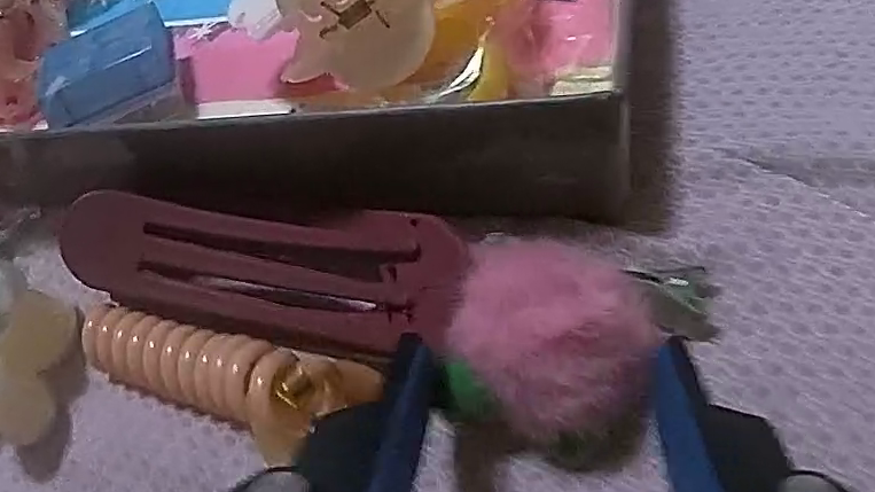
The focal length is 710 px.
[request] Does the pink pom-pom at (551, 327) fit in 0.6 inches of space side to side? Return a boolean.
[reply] False
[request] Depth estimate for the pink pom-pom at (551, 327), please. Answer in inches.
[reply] 4.5
